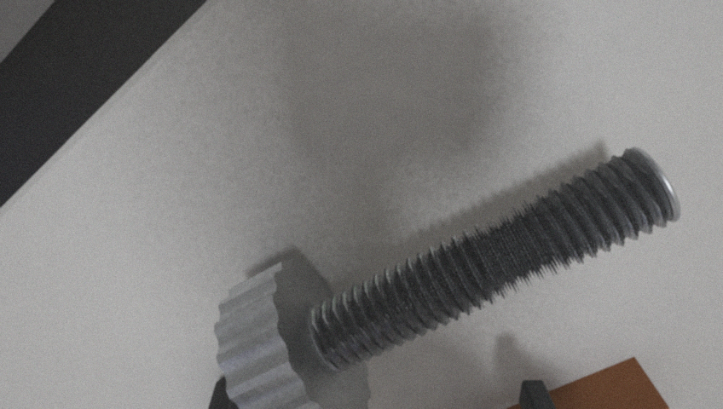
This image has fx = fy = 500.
pixel column 6, row 152 observed depth = 111.7 cm
the bolt @ column 334, row 335 camera distance = 12.5 cm
proximity winner pixel column 575, row 286 vs pixel column 61, row 102 = pixel column 575, row 286
dist the bolt @ column 334, row 335 to pixel column 634, row 137 = 9.6 cm
viewer distance to pixel column 473, row 106 = 12.9 cm
straight-line distance pixel column 331, row 110 to pixel column 6, row 152 = 126.7 cm
pixel column 634, row 137 camera depth = 13.4 cm
